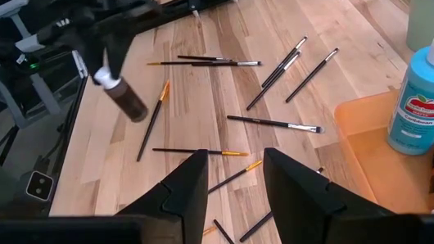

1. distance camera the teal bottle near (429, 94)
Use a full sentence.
The camera sees the teal bottle near (429, 94) at a depth of 0.245 metres.
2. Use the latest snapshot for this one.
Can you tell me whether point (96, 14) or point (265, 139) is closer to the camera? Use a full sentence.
Between point (265, 139) and point (96, 14), the nearer to the camera turns out to be point (96, 14).
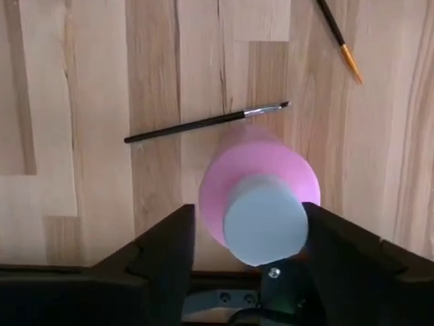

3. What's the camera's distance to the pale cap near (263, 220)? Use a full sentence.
From where the picture was taken, the pale cap near (263, 220) is about 0.090 metres away.
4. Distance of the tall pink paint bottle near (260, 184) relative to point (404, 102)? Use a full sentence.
A string stretched from point (404, 102) to the tall pink paint bottle near (260, 184) would measure 0.205 metres.
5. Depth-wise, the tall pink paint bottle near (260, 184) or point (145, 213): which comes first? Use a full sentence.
Comparing the tall pink paint bottle near (260, 184) and point (145, 213), the smaller distance from the camera belongs to the tall pink paint bottle near (260, 184).
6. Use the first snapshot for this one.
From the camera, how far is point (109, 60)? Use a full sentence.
The camera is separated from point (109, 60) by 0.347 metres.
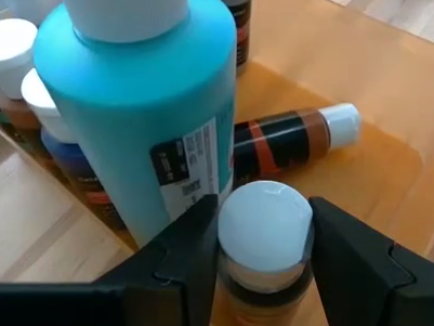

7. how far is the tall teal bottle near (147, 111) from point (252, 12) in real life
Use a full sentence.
Between point (252, 12) and the tall teal bottle near (147, 111), the distance is 0.207 metres.
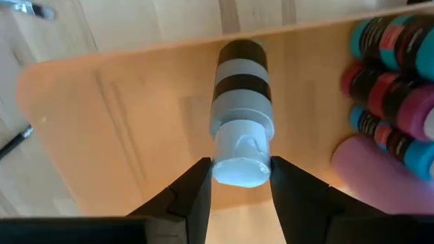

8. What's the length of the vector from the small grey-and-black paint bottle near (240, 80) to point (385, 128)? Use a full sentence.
In the real scene, the small grey-and-black paint bottle near (240, 80) and point (385, 128) are separated by 0.120 metres, point to point.
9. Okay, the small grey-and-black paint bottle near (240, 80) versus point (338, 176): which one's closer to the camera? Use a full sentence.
Comparing the small grey-and-black paint bottle near (240, 80) with point (338, 176), the nearer to the camera is the small grey-and-black paint bottle near (240, 80).
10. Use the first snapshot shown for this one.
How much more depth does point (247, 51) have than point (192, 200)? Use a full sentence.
Depth-wise, point (247, 51) exceeds point (192, 200) by 0.464 metres.
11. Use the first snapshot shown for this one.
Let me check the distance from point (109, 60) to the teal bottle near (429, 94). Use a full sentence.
Point (109, 60) and the teal bottle near (429, 94) sit about 0.358 metres from each other.
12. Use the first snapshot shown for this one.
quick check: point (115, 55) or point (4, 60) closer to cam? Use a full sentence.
The nearer to the camera, of point (115, 55) and point (4, 60), is point (115, 55).
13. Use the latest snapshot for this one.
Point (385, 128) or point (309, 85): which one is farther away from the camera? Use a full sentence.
Measured from the camera, the farther of point (385, 128) and point (309, 85) is point (309, 85).
